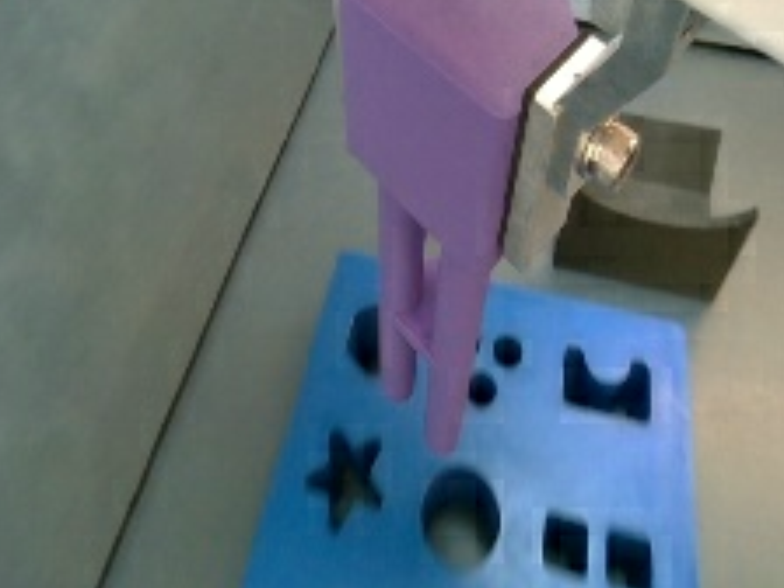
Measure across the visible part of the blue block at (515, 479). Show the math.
Actual size: about 23.0 cm
Edge pixels: (274, 479), (691, 479)
Size in the image = 691 - 274 = 417 px
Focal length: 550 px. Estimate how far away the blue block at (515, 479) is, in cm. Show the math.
Distance = focal length * actual size / size in the image = 550 * 23.0 / 417 = 30.3 cm
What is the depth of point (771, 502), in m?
0.338
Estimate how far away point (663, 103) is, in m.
0.501
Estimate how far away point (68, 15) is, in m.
0.357
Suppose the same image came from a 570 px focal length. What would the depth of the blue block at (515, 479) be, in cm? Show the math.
Distance = focal length * actual size / size in the image = 570 * 23.0 / 417 = 31.4 cm
